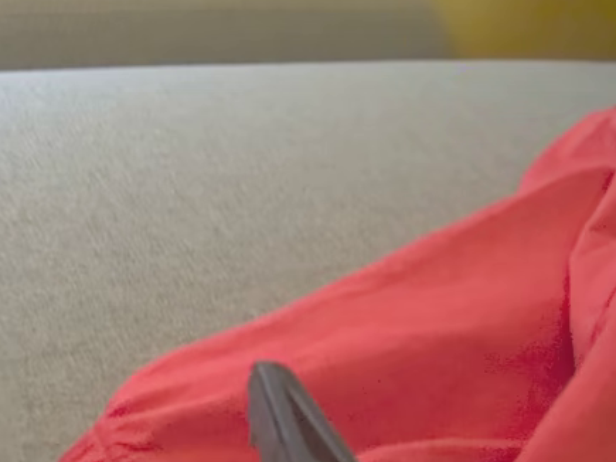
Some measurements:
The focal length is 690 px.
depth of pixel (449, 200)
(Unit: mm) 306mm
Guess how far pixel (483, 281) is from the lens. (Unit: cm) 22.7cm
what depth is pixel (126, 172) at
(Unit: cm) 26.9cm
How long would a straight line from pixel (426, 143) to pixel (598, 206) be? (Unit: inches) 3.8in
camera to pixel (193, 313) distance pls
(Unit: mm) 212mm
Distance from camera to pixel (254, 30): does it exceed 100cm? No
